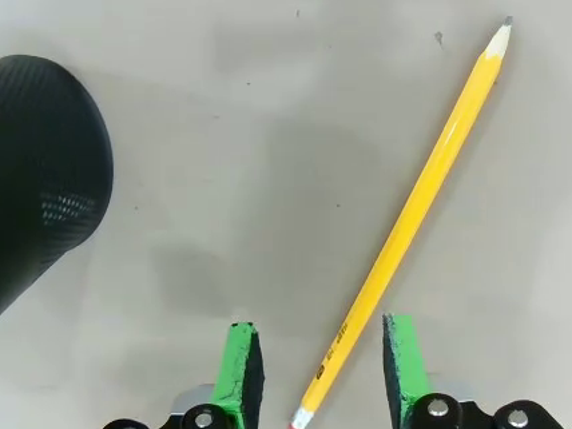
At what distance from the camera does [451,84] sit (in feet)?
0.47

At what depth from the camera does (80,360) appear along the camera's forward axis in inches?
8.04

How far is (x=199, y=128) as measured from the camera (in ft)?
0.52

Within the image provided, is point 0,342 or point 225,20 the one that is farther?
point 0,342

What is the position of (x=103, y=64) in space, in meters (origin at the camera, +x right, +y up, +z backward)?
(-0.063, 0.051, -0.153)

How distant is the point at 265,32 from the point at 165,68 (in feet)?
0.12

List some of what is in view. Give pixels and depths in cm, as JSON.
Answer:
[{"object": "yellow pencil", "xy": [409, 229], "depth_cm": 15.9}]

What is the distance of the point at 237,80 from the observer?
151 millimetres

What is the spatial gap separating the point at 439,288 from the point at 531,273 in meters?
0.04

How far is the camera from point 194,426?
9.6cm

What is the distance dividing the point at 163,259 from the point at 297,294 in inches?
2.04

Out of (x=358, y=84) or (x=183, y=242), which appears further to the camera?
(x=183, y=242)

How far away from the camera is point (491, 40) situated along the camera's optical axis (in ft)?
0.44

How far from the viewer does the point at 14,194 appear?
116mm

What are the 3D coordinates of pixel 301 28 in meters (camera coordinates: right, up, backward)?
(0.004, 0.057, -0.142)

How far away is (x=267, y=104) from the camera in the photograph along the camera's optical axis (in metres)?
0.15

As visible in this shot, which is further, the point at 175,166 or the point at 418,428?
the point at 175,166
